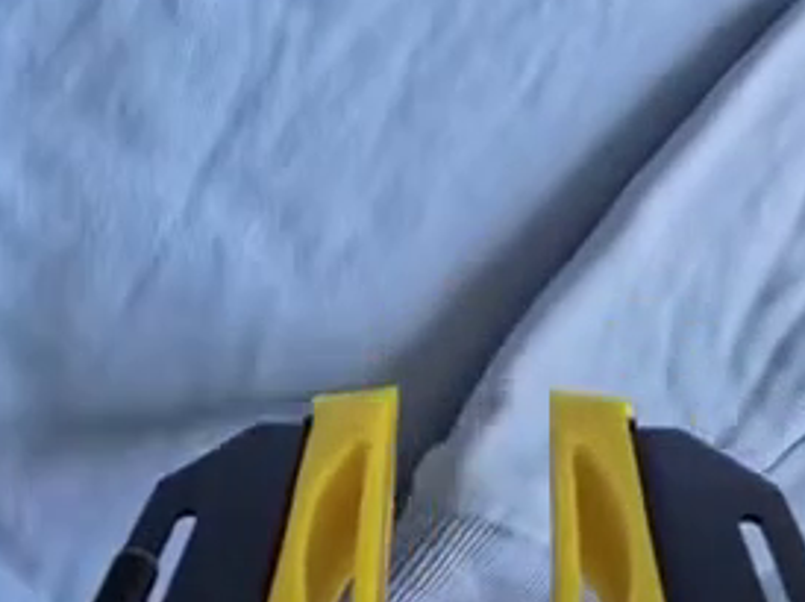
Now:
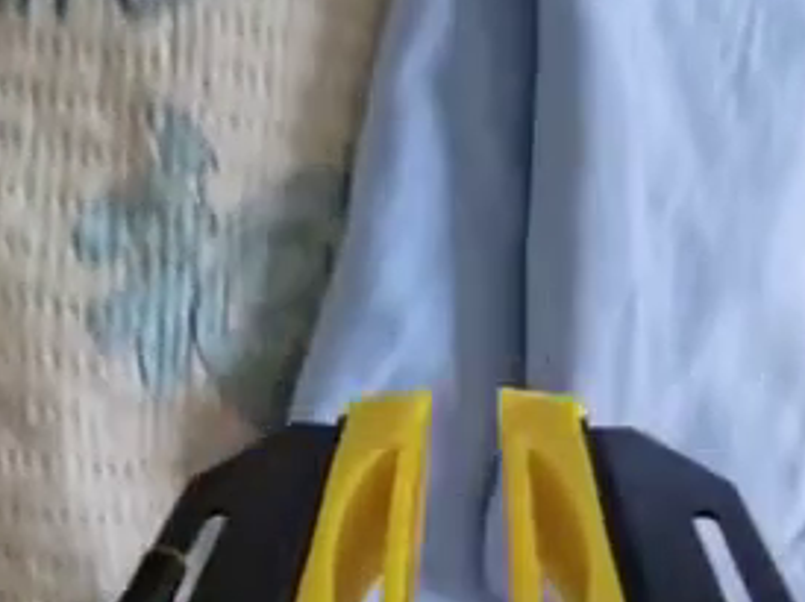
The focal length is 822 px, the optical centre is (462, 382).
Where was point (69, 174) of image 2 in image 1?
out of view
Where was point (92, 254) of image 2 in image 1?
out of view
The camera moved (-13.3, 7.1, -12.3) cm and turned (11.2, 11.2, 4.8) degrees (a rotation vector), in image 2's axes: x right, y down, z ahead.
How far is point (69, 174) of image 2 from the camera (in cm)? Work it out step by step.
In image 1: out of view, so can't triangulate
Depth by eye ~ 22.6 cm
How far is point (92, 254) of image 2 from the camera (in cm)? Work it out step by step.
In image 1: out of view, so can't triangulate
Depth by eye ~ 22.9 cm
